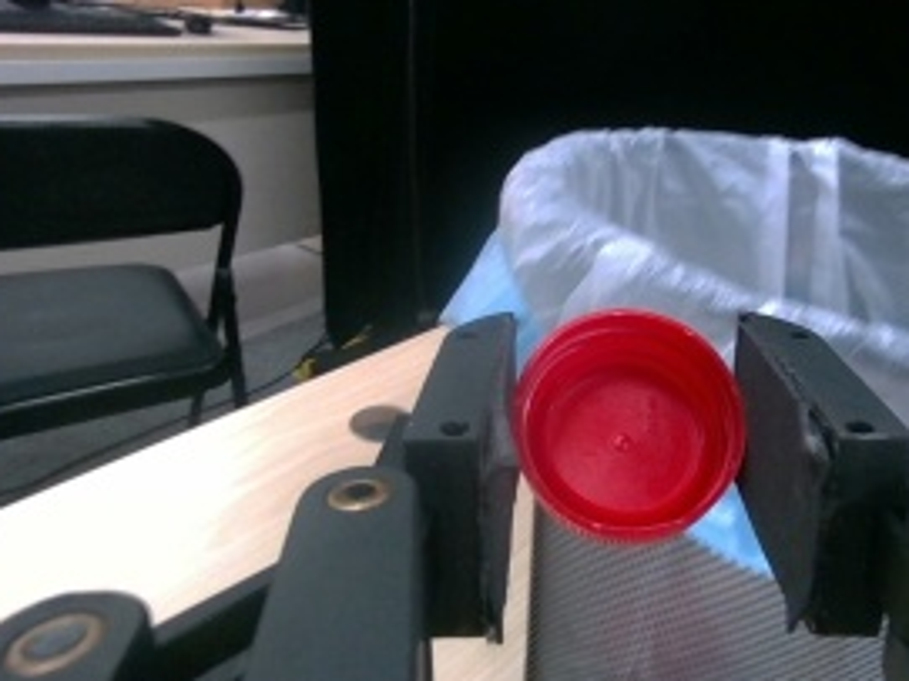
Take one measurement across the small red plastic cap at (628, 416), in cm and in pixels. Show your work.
Physical size ≈ 3.0 cm
Endpoints: (628, 313), (628, 541)
Apparent size = 541 - 313 = 228 px
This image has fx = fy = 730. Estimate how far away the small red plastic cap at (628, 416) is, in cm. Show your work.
Distance from the camera = focal length × physical size / apparent size = 730 × 3.0 / 228 = 9.6 cm
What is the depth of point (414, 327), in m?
1.883
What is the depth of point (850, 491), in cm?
7.5
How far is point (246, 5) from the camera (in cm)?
201.8
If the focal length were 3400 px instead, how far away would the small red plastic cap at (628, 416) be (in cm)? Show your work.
Distance from the camera = focal length × physical size / apparent size = 3400 × 3.0 / 228 = 44.7 cm
